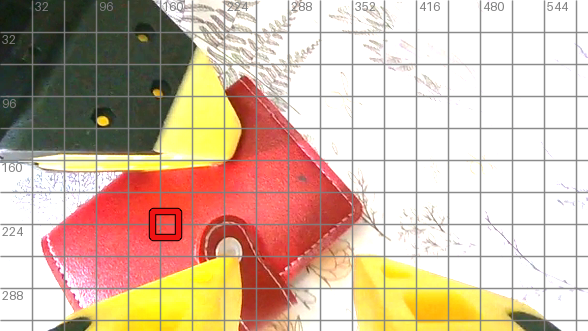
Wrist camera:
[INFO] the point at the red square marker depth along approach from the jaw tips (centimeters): 4.3
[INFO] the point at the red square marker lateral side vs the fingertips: left
